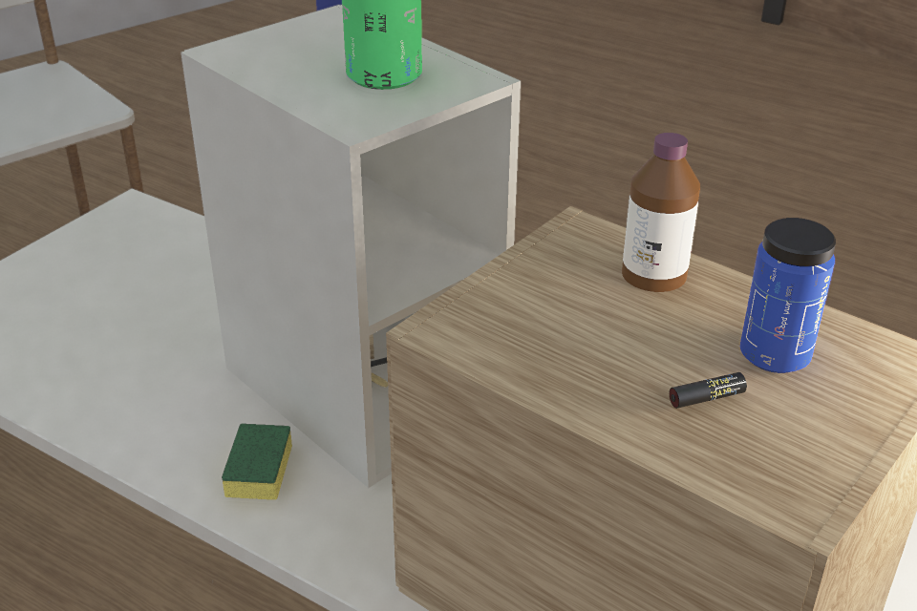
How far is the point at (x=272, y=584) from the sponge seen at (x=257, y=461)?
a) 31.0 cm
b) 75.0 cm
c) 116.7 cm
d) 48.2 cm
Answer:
b
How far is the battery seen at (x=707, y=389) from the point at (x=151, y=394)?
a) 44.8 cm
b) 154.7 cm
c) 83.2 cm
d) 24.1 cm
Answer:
c
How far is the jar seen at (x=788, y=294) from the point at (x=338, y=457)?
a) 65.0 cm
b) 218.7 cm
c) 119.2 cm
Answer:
a
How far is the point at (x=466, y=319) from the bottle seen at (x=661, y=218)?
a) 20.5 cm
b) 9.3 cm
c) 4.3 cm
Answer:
a
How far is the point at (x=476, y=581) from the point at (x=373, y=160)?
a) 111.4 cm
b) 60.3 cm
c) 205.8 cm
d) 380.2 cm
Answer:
b
